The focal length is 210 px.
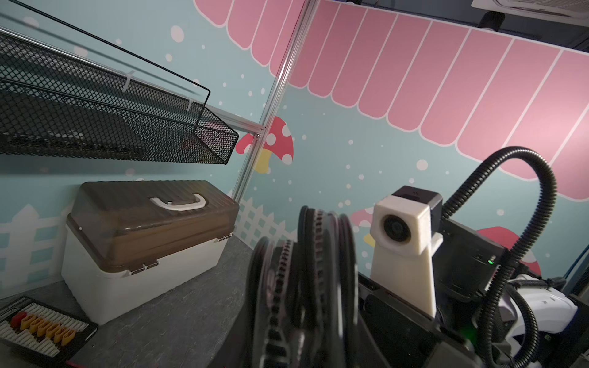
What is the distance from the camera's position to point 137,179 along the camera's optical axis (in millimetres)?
532

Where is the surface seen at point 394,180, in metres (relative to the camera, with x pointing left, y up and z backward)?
(-0.316, -0.006, -0.670)

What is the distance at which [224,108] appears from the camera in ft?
2.208

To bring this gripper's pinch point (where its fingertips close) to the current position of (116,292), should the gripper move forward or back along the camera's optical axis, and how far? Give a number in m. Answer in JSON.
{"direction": "forward", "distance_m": 0.288}

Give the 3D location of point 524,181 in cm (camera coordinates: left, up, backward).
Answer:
(-60.5, -0.8, -54.7)

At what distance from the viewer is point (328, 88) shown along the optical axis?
0.762 m

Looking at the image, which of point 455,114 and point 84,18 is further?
point 455,114

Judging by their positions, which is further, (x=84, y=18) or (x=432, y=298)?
(x=84, y=18)

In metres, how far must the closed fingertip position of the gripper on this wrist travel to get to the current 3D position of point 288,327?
0.029

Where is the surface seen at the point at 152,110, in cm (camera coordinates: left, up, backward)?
(32.8, 14.5, -46.7)

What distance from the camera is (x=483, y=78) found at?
579 millimetres

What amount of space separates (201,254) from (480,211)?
791 millimetres

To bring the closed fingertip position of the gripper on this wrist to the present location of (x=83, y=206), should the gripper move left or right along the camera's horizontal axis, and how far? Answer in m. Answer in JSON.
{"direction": "left", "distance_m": 0.406}

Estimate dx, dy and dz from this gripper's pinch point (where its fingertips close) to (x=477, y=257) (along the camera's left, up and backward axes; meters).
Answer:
(-0.153, -0.012, -0.079)

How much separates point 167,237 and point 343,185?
0.541 metres

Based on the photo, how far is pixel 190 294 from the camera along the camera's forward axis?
1.793 feet

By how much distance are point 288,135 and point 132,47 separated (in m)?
0.516

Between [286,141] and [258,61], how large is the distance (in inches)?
11.11

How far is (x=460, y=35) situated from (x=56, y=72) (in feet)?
3.047

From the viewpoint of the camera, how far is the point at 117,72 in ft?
1.260

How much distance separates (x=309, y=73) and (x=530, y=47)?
62.4 centimetres

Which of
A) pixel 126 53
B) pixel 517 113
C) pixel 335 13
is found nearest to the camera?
pixel 126 53

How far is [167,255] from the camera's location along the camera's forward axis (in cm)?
45.1

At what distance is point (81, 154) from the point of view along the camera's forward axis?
28.2 cm

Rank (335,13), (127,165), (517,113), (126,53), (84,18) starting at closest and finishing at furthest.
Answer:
(84,18) < (126,53) < (127,165) < (517,113) < (335,13)

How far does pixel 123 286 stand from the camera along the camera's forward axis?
0.389 meters
